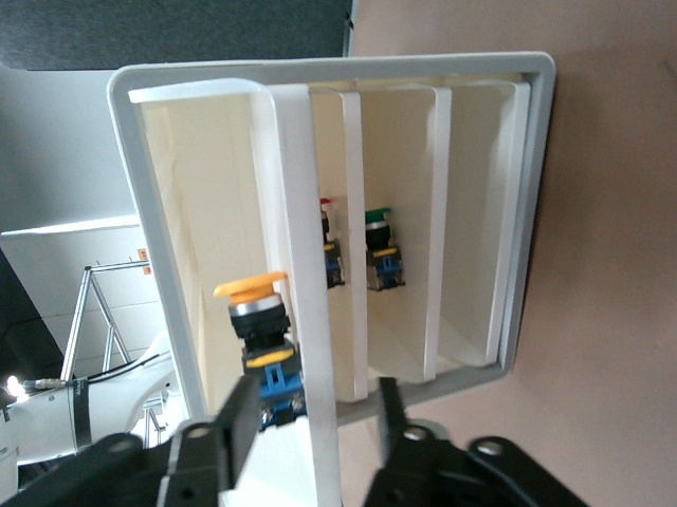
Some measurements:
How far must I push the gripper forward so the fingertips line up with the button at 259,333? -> 61 mm
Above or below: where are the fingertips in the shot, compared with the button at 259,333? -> Below
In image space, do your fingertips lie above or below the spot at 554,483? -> Above
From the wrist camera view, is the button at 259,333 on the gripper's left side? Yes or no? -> Yes
